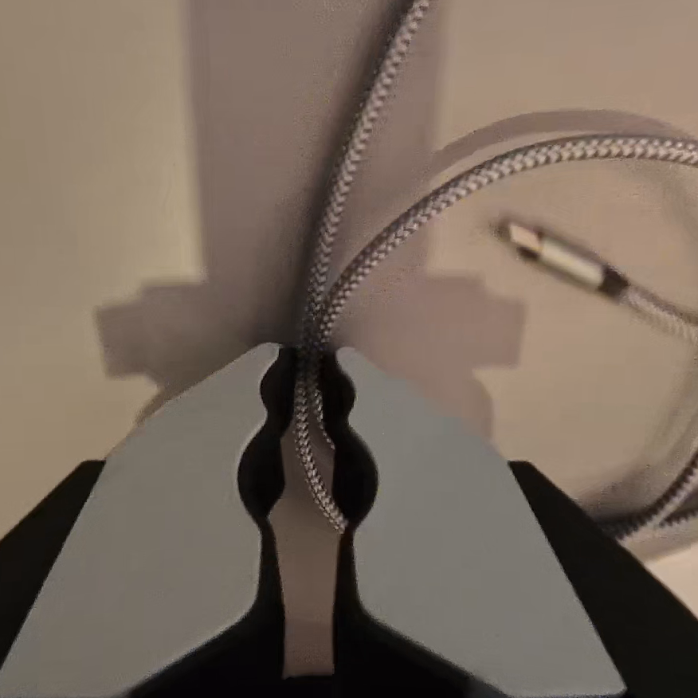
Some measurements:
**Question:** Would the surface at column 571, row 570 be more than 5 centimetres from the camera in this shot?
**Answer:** yes

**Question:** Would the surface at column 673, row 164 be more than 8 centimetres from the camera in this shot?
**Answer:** yes

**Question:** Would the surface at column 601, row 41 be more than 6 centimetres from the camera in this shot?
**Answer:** yes

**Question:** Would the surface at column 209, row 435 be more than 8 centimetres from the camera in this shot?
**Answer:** yes

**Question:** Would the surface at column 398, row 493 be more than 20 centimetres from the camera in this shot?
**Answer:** no

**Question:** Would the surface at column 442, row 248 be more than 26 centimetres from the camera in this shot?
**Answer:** no

